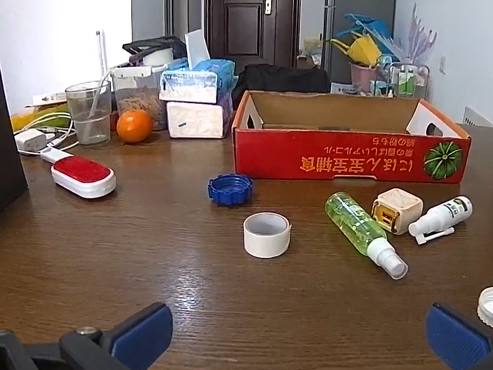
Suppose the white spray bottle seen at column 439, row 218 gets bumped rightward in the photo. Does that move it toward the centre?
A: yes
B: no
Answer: B
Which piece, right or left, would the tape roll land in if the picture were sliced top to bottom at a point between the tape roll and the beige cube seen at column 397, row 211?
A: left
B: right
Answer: A
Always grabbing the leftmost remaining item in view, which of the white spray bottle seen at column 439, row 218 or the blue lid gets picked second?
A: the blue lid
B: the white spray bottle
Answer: B
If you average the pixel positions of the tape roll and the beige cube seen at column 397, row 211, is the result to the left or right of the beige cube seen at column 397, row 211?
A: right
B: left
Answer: B
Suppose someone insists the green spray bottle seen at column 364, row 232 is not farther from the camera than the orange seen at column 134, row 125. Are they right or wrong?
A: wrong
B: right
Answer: B
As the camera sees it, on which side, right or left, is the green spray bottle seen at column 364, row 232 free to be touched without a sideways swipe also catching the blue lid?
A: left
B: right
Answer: B
